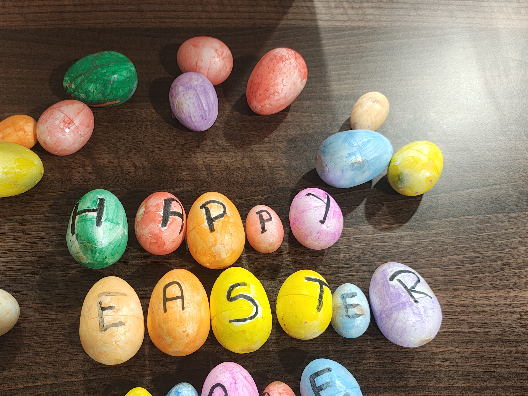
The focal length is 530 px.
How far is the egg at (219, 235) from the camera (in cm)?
45.7
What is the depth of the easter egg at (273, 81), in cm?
51.5
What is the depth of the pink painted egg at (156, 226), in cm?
46.2
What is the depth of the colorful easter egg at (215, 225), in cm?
45.7
